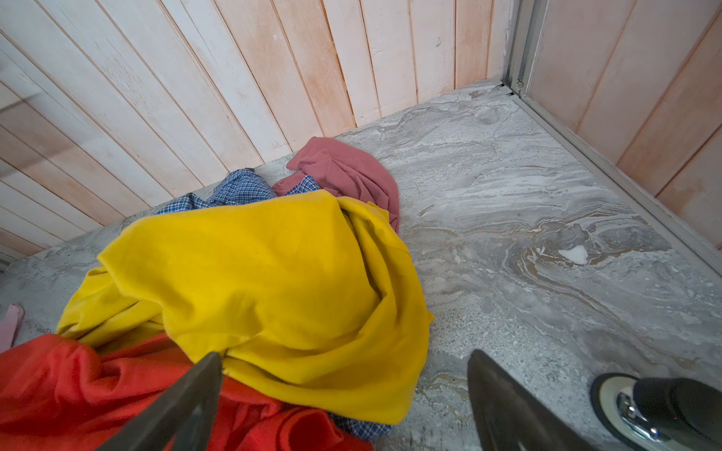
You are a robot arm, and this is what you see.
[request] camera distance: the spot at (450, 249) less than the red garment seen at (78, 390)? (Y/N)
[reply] N
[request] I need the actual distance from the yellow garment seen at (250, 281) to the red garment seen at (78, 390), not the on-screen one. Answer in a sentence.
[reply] The straight-line distance between the yellow garment seen at (250, 281) and the red garment seen at (78, 390) is 5.2 in.
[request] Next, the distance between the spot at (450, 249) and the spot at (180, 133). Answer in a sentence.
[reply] The Euclidean distance from the spot at (450, 249) to the spot at (180, 133) measures 19.2 in.
